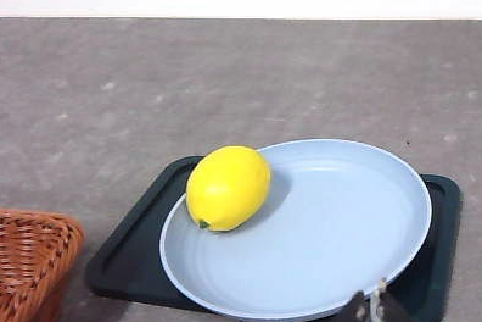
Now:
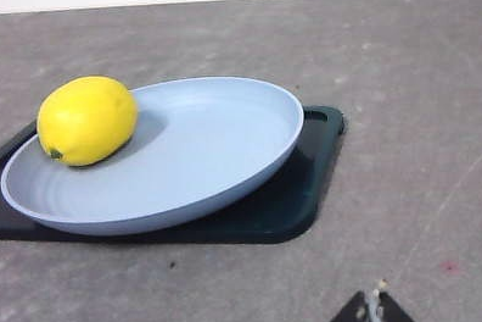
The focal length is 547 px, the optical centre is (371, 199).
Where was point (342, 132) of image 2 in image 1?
[458, 208]
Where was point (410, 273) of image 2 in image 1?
out of view
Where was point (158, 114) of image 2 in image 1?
[284, 173]
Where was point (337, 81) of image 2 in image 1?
[447, 139]
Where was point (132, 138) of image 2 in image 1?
[264, 204]
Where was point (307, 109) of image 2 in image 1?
[423, 178]
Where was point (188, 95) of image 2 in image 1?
[310, 156]
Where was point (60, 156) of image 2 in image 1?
[207, 226]
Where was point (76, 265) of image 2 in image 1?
out of view
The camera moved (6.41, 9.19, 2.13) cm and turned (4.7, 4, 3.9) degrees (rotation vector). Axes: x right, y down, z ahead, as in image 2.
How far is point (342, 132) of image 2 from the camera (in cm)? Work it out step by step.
Match in image 1: (458, 208)
Lens distortion: small
Without the rotation = (458, 208) rotated by (-4.7, -4, -3.9) degrees = (421, 248)
Shift in y = 248 − 132 = 116 px
Pixels from centre = 248 − 199 = 49 px
Depth = (focal length × move down − pixels from centre × move ahead) ÷ shift = (547 × 9.19 − 49 × 2.13) ÷ 116 = (5026.93 − 104.37) ÷ 116 = 4922.56 ÷ 116 = 42.4 cm
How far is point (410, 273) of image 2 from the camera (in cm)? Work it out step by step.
Match in image 1: out of view, so can't triangulate
Depth ≈ 29.8 cm
